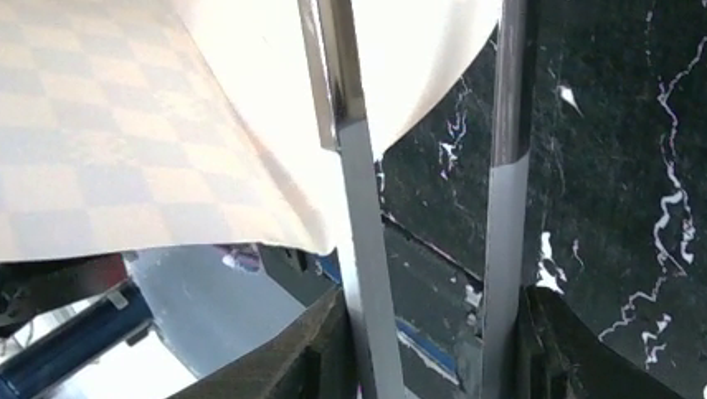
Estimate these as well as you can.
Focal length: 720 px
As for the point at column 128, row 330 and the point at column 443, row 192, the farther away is the point at column 128, row 330.
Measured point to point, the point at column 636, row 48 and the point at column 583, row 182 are 0.047 m apart.
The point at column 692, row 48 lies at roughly 0.143 m from the camera.
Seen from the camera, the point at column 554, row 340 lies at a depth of 0.103 m.
